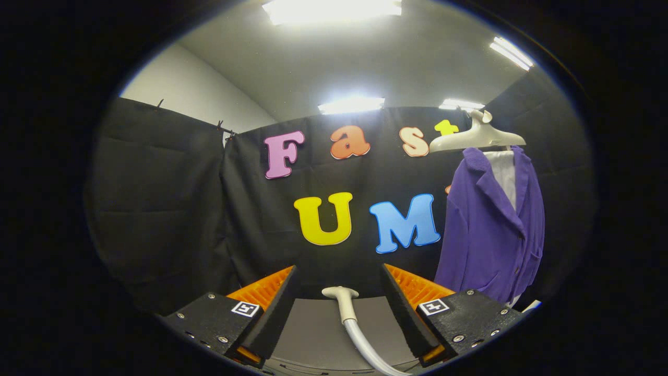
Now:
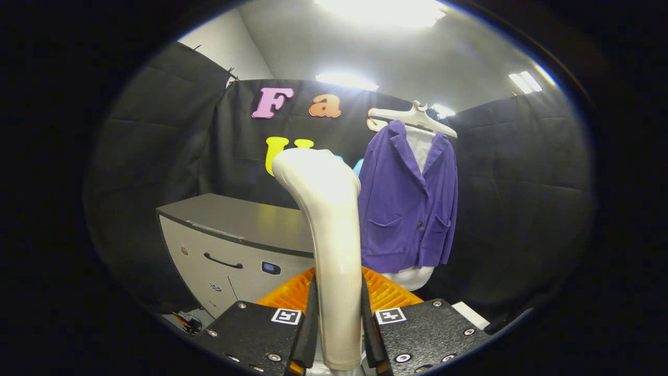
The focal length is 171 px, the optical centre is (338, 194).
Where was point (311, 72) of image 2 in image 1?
[314, 104]
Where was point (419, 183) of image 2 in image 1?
[517, 228]
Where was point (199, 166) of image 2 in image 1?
[226, 247]
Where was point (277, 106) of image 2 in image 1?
[292, 158]
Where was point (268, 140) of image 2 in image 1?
[296, 203]
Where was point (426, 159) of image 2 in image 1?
[515, 191]
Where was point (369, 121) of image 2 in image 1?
[406, 146]
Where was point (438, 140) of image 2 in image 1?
[520, 159]
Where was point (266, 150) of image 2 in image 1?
[299, 216]
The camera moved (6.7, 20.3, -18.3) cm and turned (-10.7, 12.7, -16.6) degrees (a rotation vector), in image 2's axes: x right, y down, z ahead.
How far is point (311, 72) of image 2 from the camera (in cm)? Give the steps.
Same point in image 1: (314, 104)
Lens distortion: too large to triangulate
Depth by eye ≈ 213.5 cm
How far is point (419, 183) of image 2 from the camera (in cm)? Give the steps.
Same point in image 1: (517, 228)
Lens distortion: too large to triangulate
Depth by eye ≈ 51.0 cm
